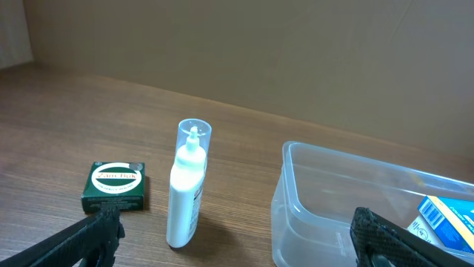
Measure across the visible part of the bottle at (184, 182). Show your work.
Actual span: about 2.9 cm
Endpoints: (170, 180), (202, 186)
Apparent span = sqrt((202 - 170)^2 + (186 - 180)^2) = 33 px
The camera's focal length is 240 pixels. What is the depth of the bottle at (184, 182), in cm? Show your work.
Depth = focal length * actual span / apparent span = 240 * 2.9 / 33 = 21.1 cm
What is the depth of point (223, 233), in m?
0.286
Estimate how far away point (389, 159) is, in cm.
53.9
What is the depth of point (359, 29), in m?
0.504
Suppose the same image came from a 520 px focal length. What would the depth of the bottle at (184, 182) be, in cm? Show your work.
Depth = focal length * actual span / apparent span = 520 * 2.9 / 33 = 45.7 cm
